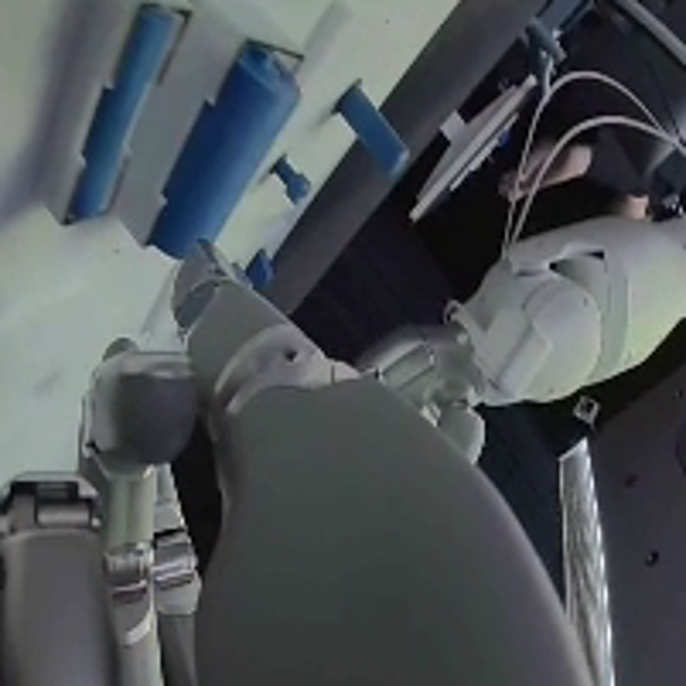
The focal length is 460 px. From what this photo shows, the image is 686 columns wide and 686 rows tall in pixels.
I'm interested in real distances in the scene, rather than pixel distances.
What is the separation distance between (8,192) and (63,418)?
0.512 ft

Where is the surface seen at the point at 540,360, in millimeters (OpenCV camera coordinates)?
(154, 6, 349)

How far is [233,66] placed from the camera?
119 millimetres

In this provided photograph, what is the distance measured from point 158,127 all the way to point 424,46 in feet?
0.866

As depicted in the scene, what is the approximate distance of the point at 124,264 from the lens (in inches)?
7.08

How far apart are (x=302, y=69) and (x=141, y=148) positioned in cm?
9.2

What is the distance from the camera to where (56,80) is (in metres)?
0.091

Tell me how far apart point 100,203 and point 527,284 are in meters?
0.338

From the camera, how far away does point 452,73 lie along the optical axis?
1.526 ft

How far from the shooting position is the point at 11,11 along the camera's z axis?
69 millimetres

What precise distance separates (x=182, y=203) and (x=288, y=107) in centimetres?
4.1

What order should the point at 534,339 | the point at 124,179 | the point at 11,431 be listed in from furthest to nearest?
1. the point at 534,339
2. the point at 11,431
3. the point at 124,179

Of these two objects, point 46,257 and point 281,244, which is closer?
point 46,257

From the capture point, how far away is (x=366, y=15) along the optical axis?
8.20 inches

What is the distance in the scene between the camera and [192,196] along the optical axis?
0.141 m

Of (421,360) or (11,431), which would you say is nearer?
(11,431)

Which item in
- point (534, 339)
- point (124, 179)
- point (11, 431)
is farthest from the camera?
point (534, 339)

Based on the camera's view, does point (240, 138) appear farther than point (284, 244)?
No

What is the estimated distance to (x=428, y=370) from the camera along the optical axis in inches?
15.20

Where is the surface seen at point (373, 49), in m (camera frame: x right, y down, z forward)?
(0.021, -0.129, 0.243)

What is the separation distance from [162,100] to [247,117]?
0.026m

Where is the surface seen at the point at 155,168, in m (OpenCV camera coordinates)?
(-0.054, -0.044, 0.130)

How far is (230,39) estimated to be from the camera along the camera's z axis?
113 mm
